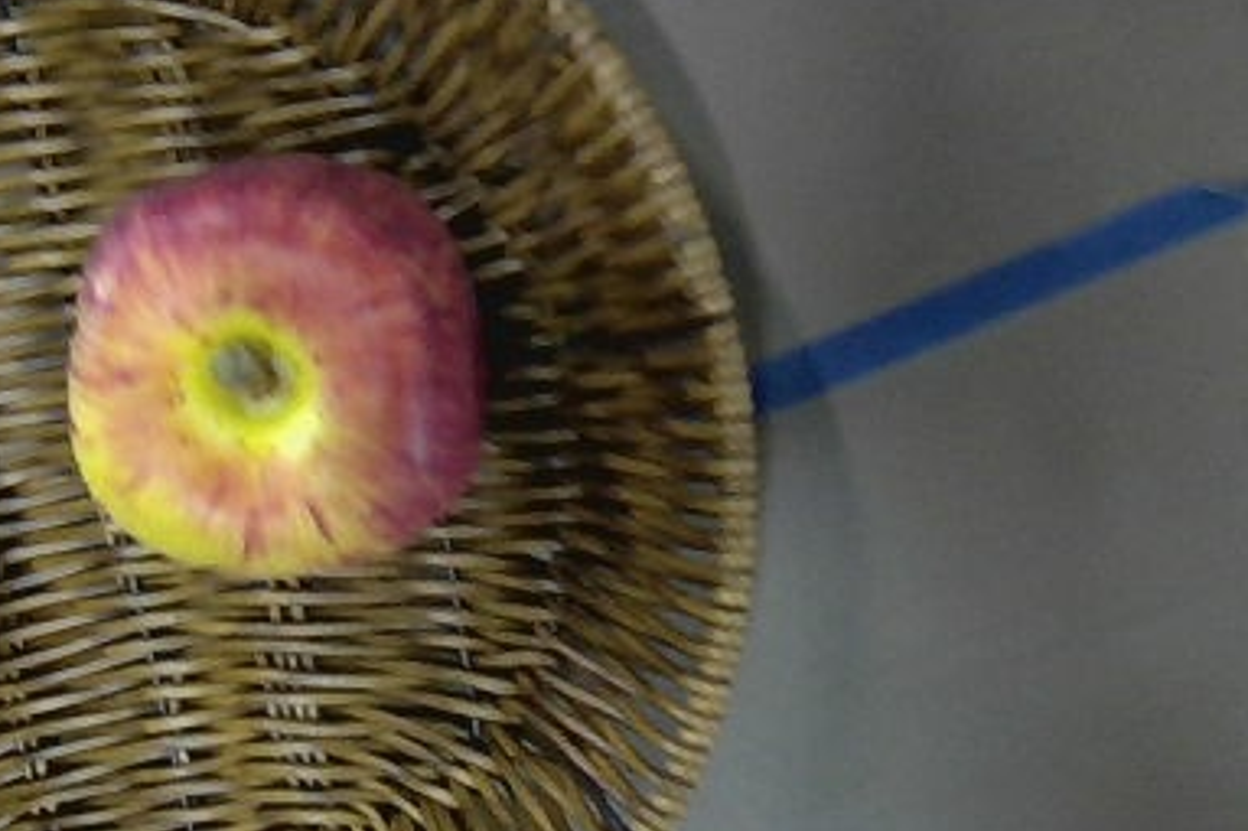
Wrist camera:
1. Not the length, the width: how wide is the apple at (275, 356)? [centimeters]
6.4 cm wide.
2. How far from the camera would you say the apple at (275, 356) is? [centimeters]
22.2 cm or so.
